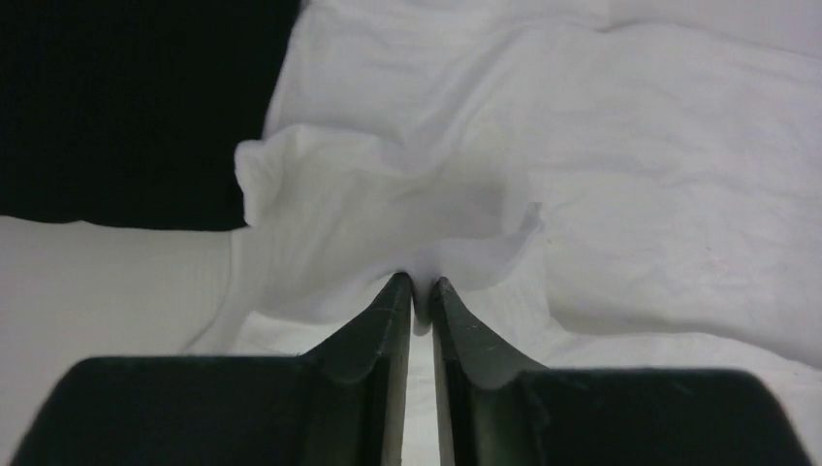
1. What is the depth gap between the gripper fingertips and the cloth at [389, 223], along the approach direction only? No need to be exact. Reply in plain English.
Counting only the direction the gripper points, the cloth at [389, 223] is ahead of the jaw tips by 0.11 meters.
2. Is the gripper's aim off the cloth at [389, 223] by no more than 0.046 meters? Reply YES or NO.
NO.
